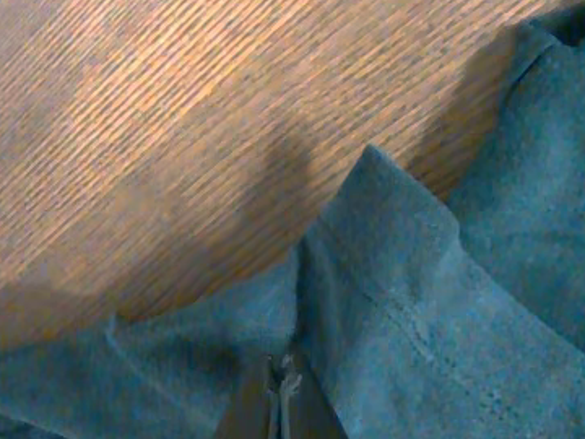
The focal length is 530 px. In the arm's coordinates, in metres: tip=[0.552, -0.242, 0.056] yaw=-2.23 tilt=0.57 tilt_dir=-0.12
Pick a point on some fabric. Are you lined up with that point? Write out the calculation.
Fabric: pixel (553, 340)
Spot straight below the gripper: (346, 317)
Gap right in the picture ≈ 0.054 m
Gap up in the picture ≈ -0.003 m
Picture right, in the arm's axes = (cos(yaw), sin(yaw)) = (cos(-2.23), sin(-2.23)) = (-0.612, -0.790)
Picture up, in the arm's axes = (-sin(yaw), cos(yaw)) = (0.790, -0.612)
Move = gap right · picture right + gap up · picture up = 0.054 · (-0.612, -0.790) + (-0.003) · (0.790, -0.612) = (-0.035, -0.041) m
New position = tip + move = (0.552, -0.242) + (-0.035, -0.041) = (0.517, -0.283) m
Length of the move = √((-0.035)² + (-0.041)²) = 0.054 m
Lined up (within 0.02 m)? 0.054 ≥ 0.02, so no
